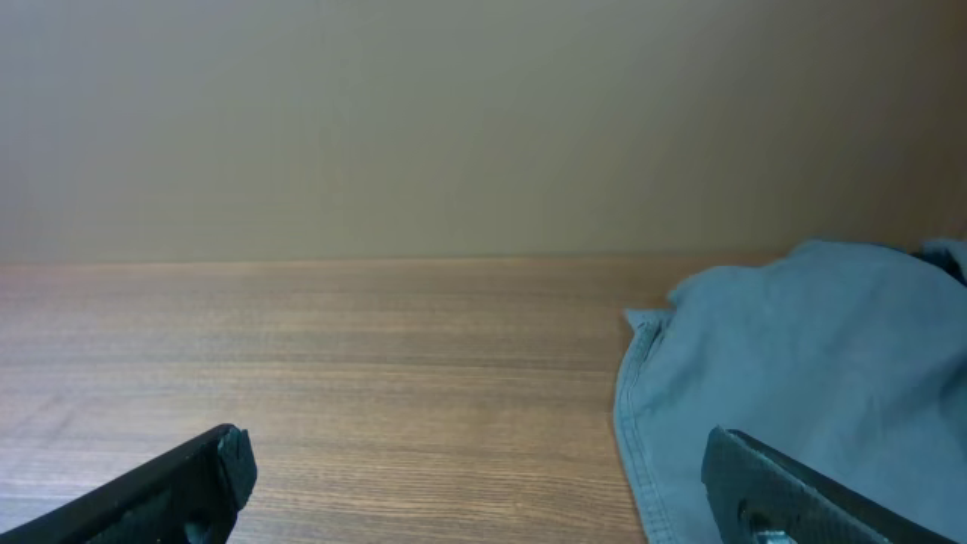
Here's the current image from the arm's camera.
**Question:** How far ahead along the tool axis is the grey cloth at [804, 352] from the TCP?
1. 22.0cm
2. 46.5cm
**Answer:** 1. 22.0cm

**Question:** Relative to the gripper, how far over to the left or right is the grey cloth?
1. right 23.0cm
2. left 23.0cm
**Answer:** 1. right 23.0cm

